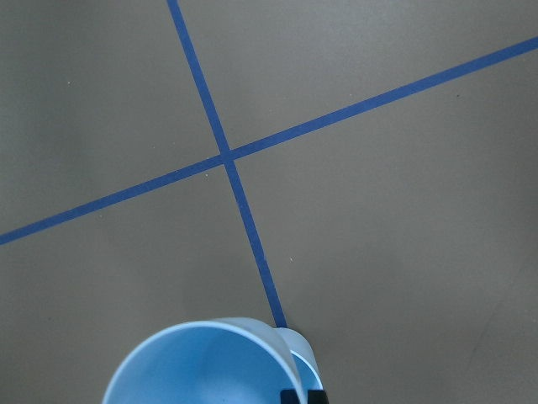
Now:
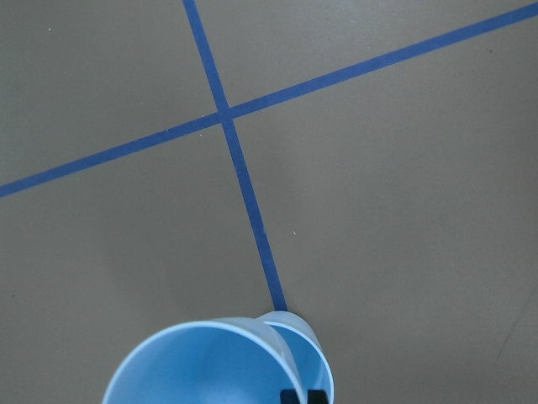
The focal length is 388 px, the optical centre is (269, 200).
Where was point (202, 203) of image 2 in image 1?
[209, 234]
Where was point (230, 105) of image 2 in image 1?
[231, 148]
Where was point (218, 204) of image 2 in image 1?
[223, 235]
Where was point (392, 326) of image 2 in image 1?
[378, 338]
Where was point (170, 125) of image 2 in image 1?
[179, 167]
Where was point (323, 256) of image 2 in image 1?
[316, 279]
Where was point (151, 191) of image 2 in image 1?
[165, 225]
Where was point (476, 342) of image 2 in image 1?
[450, 350]
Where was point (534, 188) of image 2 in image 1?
[498, 216]
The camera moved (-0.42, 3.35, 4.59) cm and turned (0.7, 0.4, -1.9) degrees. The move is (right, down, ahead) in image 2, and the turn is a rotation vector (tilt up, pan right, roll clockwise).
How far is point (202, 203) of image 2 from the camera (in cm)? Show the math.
In image 1: (209, 234)
Lens distortion: small
With the camera's turn undone = (209, 234) rotated by (-0.7, -0.4, 1.9) degrees = (205, 237)
Disparity in y = 237 − 203 = 34 px
Pixels from centre = 237 − 200 = 37 px
Depth = (focal length × move down − pixels from centre × move ahead) / disparity = (388 × 3.35 − 37 × 4.59) / 34 = (1299.8 − 169.83) / 34 = 1129.97 / 34 = 33.2 cm
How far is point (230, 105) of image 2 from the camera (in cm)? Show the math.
In image 1: (231, 148)
Lens distortion: small
With the camera's turn undone = (231, 148) rotated by (-0.7, -0.4, 1.9) degrees = (230, 152)
Disparity in y = 152 − 105 = 47 px
Pixels from centre = 152 − 200 = -48 px
Depth = (focal length × move down − pixels from centre × move ahead) / disparity = (388 × 3.35 − (-48) × 4.59) / 47 = (1299.8 − (-220.32)) / 47 = 1520.12 / 47 = 32.3 cm
